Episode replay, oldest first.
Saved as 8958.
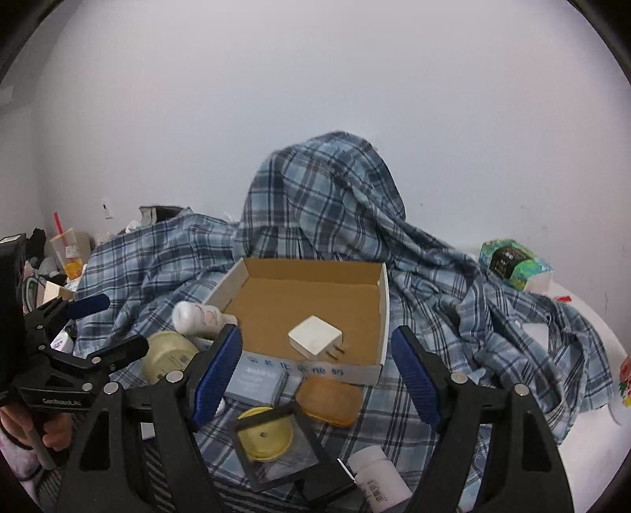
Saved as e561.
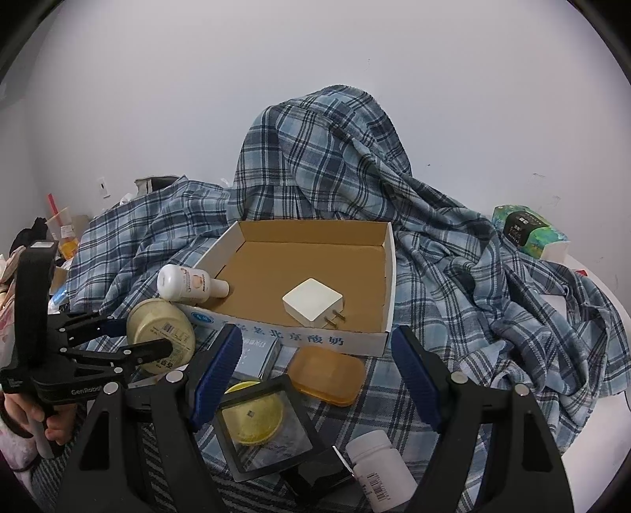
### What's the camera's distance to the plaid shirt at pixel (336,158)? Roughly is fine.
~0.29 m

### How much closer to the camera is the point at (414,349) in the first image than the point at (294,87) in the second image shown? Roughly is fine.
0.28 m

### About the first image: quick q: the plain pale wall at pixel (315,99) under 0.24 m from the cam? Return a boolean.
False

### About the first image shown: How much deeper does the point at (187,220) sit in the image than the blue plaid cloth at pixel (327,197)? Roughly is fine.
~0.13 m

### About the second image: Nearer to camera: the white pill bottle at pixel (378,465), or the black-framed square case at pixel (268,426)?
The white pill bottle

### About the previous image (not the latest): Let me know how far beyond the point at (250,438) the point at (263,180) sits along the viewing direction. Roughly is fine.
~0.17 m

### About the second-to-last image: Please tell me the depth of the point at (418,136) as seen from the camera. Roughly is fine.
~0.38 m

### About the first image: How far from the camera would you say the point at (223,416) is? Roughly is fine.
~0.20 m

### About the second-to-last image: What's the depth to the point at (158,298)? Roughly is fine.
~0.38 m

